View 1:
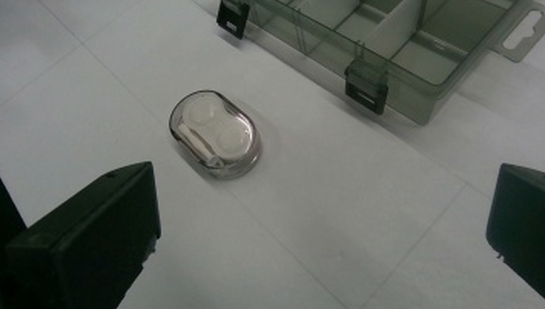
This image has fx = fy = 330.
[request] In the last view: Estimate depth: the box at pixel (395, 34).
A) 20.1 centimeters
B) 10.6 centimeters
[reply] A
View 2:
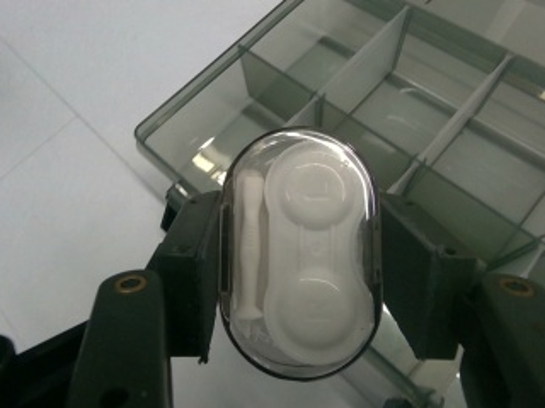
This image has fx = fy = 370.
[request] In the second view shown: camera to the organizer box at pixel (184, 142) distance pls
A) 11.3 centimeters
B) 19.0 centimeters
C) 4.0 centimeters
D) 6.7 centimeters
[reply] B
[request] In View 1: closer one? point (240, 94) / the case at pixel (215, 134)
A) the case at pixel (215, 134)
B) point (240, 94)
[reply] A
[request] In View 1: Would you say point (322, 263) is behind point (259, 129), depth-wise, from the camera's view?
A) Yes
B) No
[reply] B
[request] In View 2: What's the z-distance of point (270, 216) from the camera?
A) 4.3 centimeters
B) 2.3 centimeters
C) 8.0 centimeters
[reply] C
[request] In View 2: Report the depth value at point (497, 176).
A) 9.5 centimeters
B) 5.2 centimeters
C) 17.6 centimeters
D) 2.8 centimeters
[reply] C
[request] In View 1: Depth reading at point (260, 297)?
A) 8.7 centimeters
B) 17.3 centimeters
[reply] B
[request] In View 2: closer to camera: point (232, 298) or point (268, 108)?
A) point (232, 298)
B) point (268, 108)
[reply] A
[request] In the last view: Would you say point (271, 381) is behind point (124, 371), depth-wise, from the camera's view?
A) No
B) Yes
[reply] B
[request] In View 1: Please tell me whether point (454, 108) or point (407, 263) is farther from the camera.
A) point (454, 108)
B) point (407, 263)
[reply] A
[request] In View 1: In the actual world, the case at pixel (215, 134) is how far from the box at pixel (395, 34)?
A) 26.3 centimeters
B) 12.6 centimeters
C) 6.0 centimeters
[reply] B
